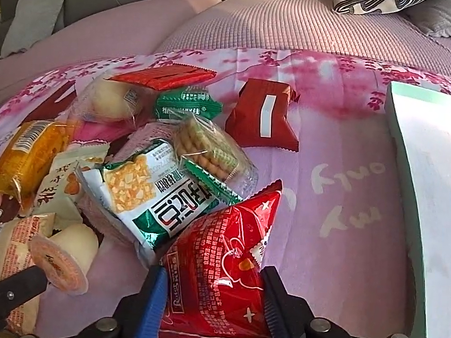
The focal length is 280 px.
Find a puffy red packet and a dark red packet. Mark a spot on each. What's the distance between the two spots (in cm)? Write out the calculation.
Puffy red packet: pixel (227, 256), depth ≈ 11.5 cm
Dark red packet: pixel (263, 117), depth ≈ 20.0 cm
Offset across the image ≈ 9.2 cm
Depth offset = 20.0 - 11.5 = 8.5 cm
Distance = √(offset across the image² + depth offset²) = √(9.2² + 8.5²) = 12.5 cm
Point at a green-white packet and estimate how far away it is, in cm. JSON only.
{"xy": [151, 202], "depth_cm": 14.5}
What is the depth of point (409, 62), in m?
0.288
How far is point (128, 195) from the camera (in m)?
0.140
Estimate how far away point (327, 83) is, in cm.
25.3
